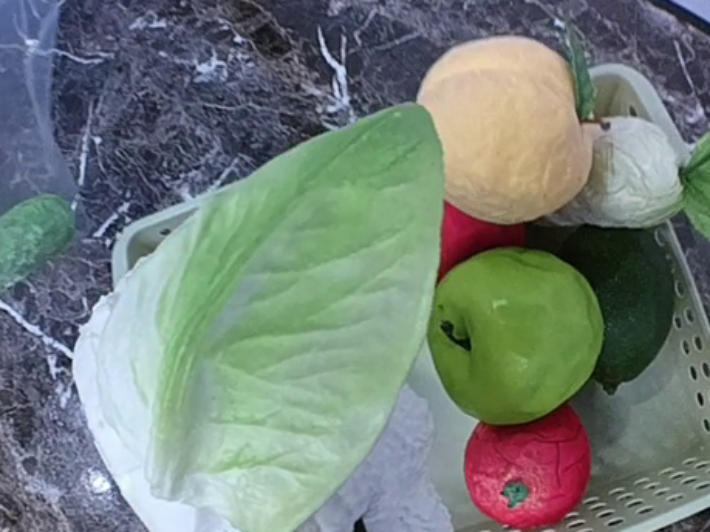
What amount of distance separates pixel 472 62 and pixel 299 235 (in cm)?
13.9

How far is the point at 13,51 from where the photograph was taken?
21.4 cm

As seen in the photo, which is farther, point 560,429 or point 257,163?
point 257,163

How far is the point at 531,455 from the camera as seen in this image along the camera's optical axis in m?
0.211

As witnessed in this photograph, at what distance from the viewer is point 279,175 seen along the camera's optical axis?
8.0 centimetres

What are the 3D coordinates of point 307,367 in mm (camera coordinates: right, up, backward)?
(-7, -15, -77)

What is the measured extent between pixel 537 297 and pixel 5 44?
0.891ft

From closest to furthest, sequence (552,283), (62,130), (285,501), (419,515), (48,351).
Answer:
(285,501) → (419,515) → (552,283) → (48,351) → (62,130)

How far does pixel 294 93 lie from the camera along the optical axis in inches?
14.52

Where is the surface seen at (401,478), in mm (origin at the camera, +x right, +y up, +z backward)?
(9, -41, -96)

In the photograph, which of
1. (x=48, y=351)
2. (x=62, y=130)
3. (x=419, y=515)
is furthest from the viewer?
(x=62, y=130)

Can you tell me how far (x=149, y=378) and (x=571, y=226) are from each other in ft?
0.715

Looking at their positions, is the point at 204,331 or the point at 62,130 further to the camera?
the point at 62,130

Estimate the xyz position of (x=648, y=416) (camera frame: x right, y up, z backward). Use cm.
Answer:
(16.6, -8.3, -25.8)

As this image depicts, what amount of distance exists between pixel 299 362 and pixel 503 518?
18.7 centimetres

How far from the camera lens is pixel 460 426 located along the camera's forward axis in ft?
0.922

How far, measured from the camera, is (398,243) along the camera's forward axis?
80mm

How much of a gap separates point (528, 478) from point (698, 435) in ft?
0.402

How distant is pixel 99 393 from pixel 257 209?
1.69 inches

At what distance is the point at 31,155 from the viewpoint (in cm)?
26.6

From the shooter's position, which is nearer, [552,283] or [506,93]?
[506,93]

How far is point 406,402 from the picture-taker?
9.8cm

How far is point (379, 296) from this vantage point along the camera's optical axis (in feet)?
0.259
